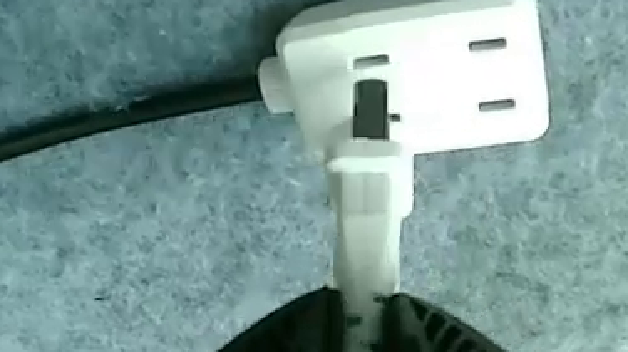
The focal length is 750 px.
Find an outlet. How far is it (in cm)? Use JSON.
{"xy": [454, 47], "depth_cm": 12.6}
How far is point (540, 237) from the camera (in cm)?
14.8
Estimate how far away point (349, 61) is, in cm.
12.9
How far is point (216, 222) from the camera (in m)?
0.160
